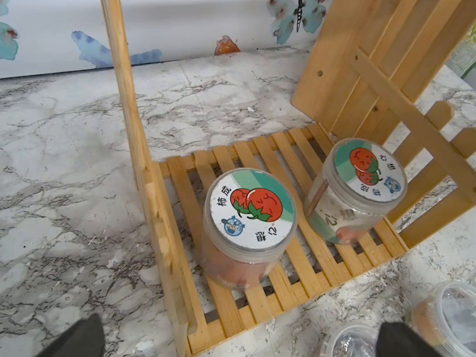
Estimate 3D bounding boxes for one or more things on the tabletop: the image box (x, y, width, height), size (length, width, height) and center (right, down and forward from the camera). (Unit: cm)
clear plastic container: [198, 168, 100, 121], [8.0, 7.8, 10.8], [0.3, 5.7, 30.0] cm
clear plastic container: [304, 138, 103, 106], [8.0, 7.8, 10.9], [12.1, 2.5, 34.5] cm

